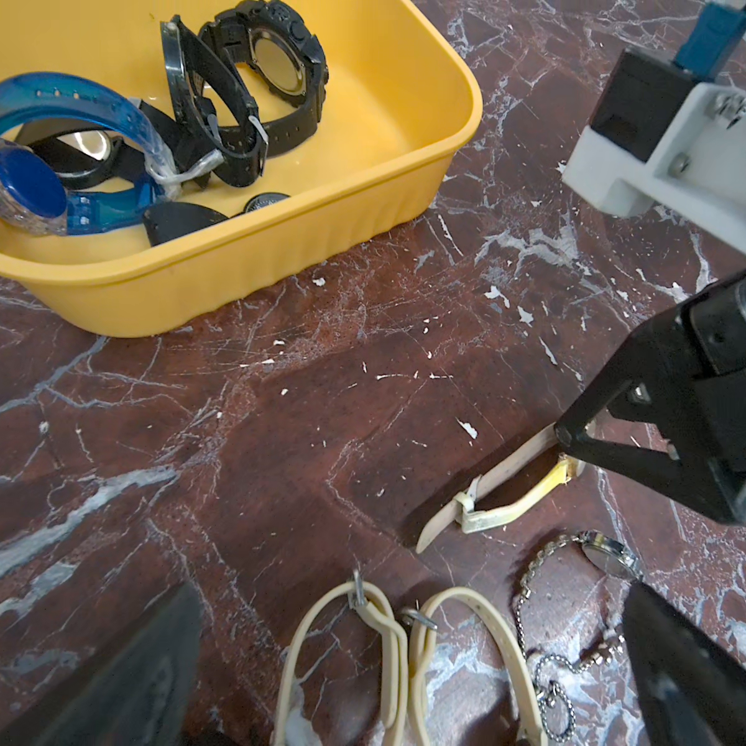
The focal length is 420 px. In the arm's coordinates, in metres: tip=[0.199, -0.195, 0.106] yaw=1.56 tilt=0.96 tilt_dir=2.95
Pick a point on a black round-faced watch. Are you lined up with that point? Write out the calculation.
Black round-faced watch: pixel (258, 35)
Going straight down, the gripper lands at: (362, 602)
Gap right in the picture ≈ -0.082 m
Gap up in the picture ≈ 0.274 m
Picture right, in the arm's axes = (cos(yaw), sin(yaw)) = (cos(1.56), sin(1.56)) = (0.011, 1.000)
Picture up, in the arm's axes = (-sin(yaw), cos(yaw)) = (-1.000, 0.011)
Move = gap right × picture right + gap up × picture up = -0.082 × (0.011, 1.000) + 0.274 × (-1.000, 0.011) = (-0.275, -0.079) m
Target = tip + move = (0.199, -0.195) + (-0.275, -0.079) = (-0.076, -0.274) m
Length of the move = √((-0.275)² + (-0.079)²) = 0.286 m
Lined up (within 0.02 m)? 0.286 ≥ 0.02, so no
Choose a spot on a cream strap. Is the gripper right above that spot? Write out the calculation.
Cream strap: pixel (424, 638)
Going straight down, the gripper lands at: (362, 602)
Gap right in the picture ≈ 0.025 m
Gap up in the picture ≈ -0.012 m
Picture right, in the arm's axes = (cos(yaw), sin(yaw)) = (cos(1.56), sin(1.56)) = (0.011, 1.000)
Picture up, in the arm's axes = (-sin(yaw), cos(yaw)) = (-1.000, 0.011)
Move = gap right × picture right + gap up × picture up = 0.025 × (0.011, 1.000) + (-0.012) × (-1.000, 0.011) = (0.012, 0.025) m
Target = tip + move = (0.199, -0.195) + (0.012, 0.025) = (0.211, -0.170) m
Length of the move = √(0.012² + 0.025²) = 0.028 m
Lined up (within 0.02 m)? 0.028 ≥ 0.02, so no
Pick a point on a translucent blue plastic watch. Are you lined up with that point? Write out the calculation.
Translucent blue plastic watch: pixel (13, 179)
Going straight down, the gripper lands at: (362, 602)
Gap right in the picture ≈ -0.166 m
Gap up in the picture ≈ 0.154 m
Picture right, in the arm's axes = (cos(yaw), sin(yaw)) = (cos(1.56), sin(1.56)) = (0.011, 1.000)
Picture up, in the arm's axes = (-sin(yaw), cos(yaw)) = (-1.000, 0.011)
Move = gap right × picture right + gap up × picture up = -0.166 × (0.011, 1.000) + 0.154 × (-1.000, 0.011) = (-0.156, -0.164) m
Target = tip + move = (0.199, -0.195) + (-0.156, -0.164) = (0.043, -0.359) m
Length of the move = √((-0.156)² + (-0.164)²) = 0.226 m
Lined up (within 0.02 m)? 0.226 ≥ 0.02, so no
